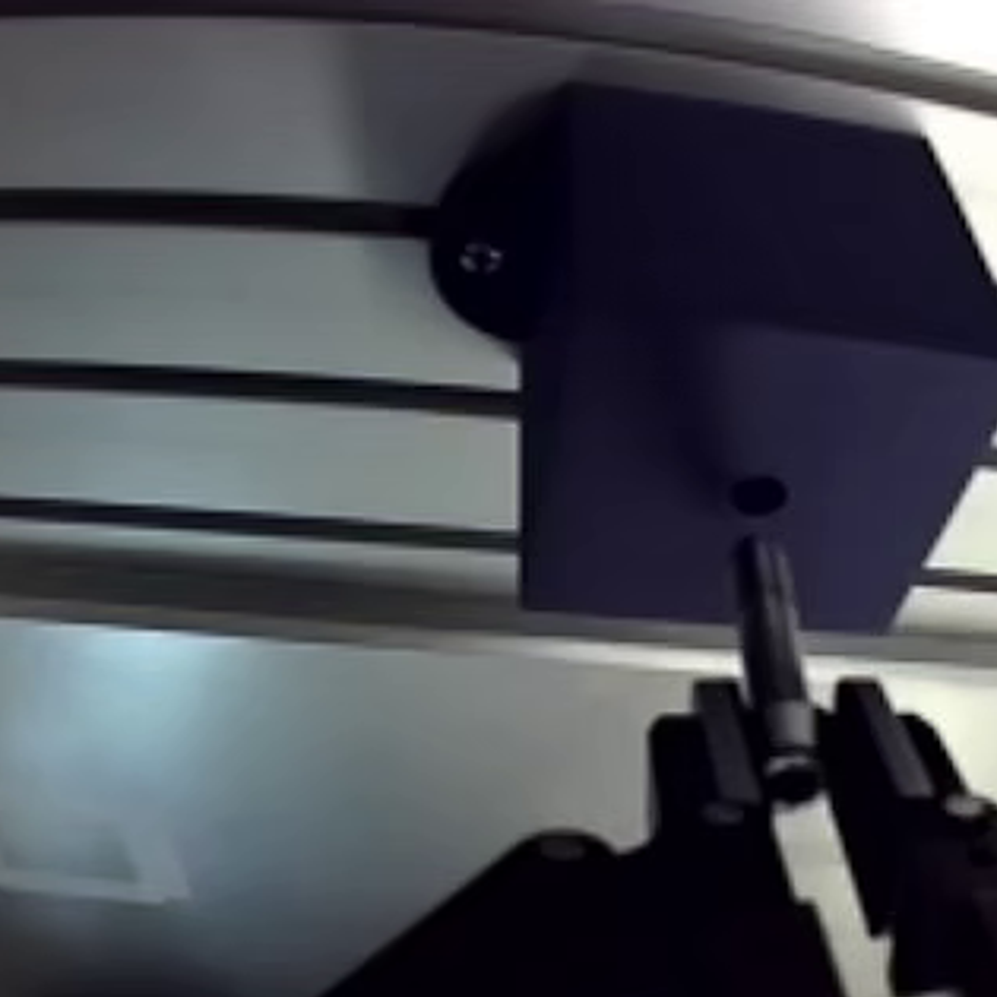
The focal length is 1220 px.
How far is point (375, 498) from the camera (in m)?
0.306
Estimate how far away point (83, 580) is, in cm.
32.4
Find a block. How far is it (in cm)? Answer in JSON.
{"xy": [729, 283], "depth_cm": 18.3}
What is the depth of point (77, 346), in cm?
26.1
